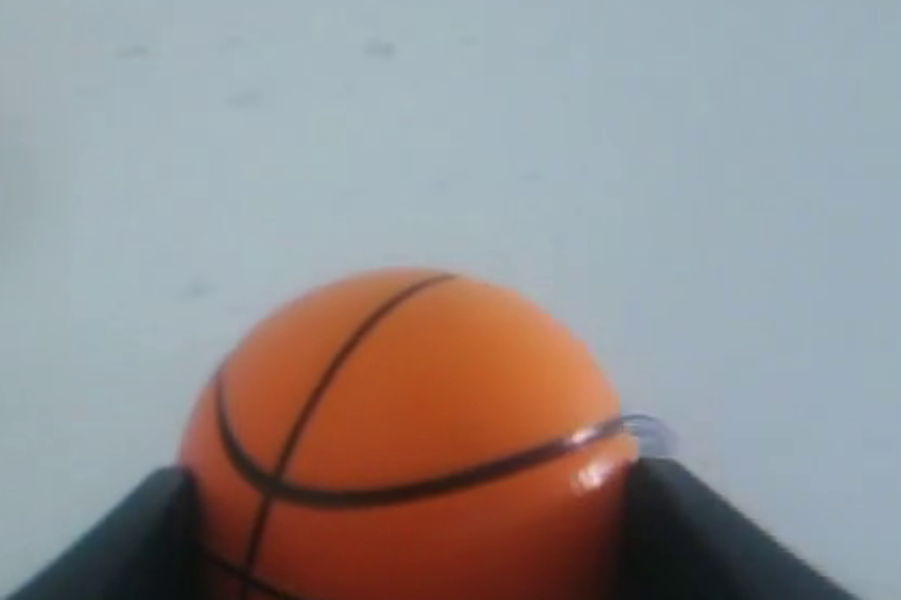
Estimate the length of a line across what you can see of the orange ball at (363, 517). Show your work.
True span ≈ 4.5 cm
Opposite edges: (199, 496), (617, 550)
Apparent span = √((617 − 199)² + (550 − 496)²) = 421 px
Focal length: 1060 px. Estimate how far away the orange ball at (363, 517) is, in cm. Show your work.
Distance from the camera = focal length × true span / apparent span = 1060 × 4.5 / 421 = 11.3 cm
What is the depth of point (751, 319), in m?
0.33
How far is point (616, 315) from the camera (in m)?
0.31
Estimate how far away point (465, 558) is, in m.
0.10
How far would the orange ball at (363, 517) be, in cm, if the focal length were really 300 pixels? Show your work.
Distance from the camera = focal length × true span / apparent span = 300 × 4.5 / 421 = 3.2 cm
